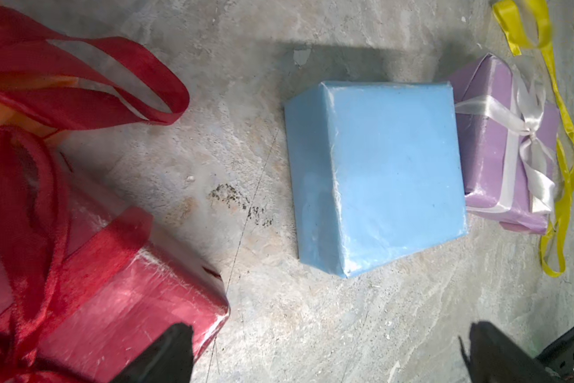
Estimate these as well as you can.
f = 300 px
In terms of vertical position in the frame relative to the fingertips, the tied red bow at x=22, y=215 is further up.
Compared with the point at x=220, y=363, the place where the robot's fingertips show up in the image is higher.
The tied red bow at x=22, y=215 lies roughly 14 centimeters from the fingertips.
